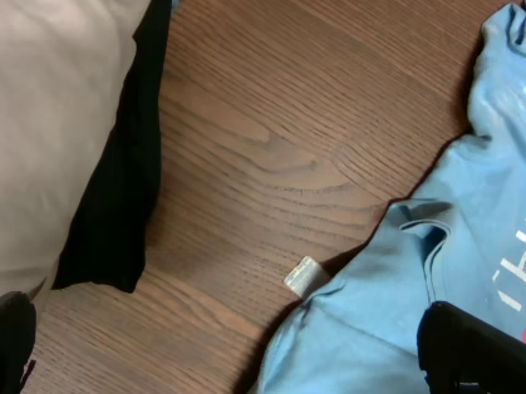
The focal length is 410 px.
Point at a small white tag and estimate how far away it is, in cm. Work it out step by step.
Location: (308, 277)
Opposite edges: (293, 292), (319, 266)
Apparent size = sqrt((319 - 293)**2 + (292 - 266)**2) = 37 px
Real size ~ 2.6 cm
Distance from the camera = focal length * real size / apparent size = 410 * 2.6 / 37 = 28.8 cm
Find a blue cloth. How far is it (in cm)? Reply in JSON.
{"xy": [502, 244], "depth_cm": 30.5}
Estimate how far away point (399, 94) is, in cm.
29.7
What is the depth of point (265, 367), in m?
0.276
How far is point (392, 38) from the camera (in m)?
0.295
